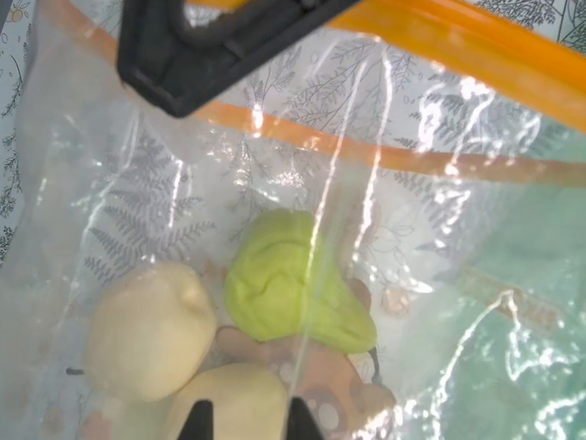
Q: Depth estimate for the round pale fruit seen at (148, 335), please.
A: roughly 19.4 cm
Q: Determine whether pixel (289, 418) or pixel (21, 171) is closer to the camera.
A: pixel (289, 418)
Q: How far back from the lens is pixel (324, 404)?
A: roughly 23.2 cm
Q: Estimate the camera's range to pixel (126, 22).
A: roughly 6.4 cm
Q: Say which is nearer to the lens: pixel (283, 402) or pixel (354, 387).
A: pixel (283, 402)
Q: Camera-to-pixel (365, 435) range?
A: roughly 23.8 cm
